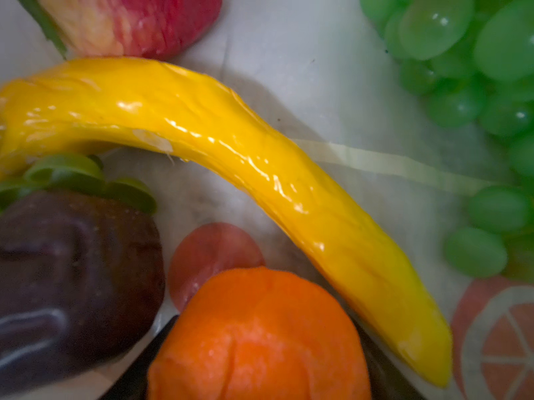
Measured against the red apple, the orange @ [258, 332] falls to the right in the image.
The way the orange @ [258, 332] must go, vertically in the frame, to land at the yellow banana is up.
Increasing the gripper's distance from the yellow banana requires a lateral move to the right.
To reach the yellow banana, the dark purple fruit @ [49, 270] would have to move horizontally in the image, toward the right.
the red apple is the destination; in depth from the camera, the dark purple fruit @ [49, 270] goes farther
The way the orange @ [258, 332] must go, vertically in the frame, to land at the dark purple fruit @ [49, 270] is up.
